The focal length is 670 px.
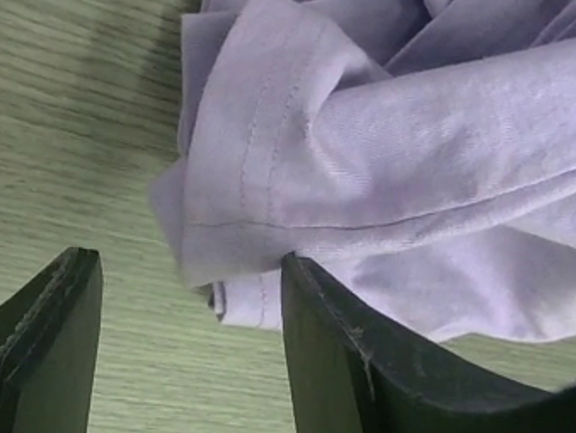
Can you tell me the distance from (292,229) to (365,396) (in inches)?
3.48

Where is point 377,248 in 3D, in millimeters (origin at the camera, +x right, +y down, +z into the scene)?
(22, 8, 173)

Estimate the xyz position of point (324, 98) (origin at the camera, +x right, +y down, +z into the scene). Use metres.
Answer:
(0.008, -0.028, 0.157)

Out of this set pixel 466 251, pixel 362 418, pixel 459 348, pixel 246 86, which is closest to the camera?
pixel 362 418

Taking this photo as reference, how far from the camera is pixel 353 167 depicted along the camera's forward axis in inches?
6.48

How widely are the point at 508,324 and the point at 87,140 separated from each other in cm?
15.3

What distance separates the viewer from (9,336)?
9.0 centimetres

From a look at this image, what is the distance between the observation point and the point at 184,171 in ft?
0.553

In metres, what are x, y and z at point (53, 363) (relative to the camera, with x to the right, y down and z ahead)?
(-0.035, 0.022, 0.098)

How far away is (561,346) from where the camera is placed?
0.288 metres

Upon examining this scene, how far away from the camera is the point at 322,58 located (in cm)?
15.7

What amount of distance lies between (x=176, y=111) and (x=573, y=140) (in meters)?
0.104

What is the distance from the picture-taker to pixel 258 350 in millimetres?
229

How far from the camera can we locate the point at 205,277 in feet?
0.570

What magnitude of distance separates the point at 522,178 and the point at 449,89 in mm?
29

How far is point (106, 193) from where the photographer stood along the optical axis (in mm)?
191

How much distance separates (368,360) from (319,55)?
89 millimetres

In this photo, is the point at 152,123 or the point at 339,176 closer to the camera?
the point at 339,176

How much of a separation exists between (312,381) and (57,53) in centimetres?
11.5

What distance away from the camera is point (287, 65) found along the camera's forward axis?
0.156 meters

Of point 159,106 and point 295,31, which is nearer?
point 295,31

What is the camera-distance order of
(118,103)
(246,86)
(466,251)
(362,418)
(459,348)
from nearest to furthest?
(362,418)
(246,86)
(118,103)
(466,251)
(459,348)
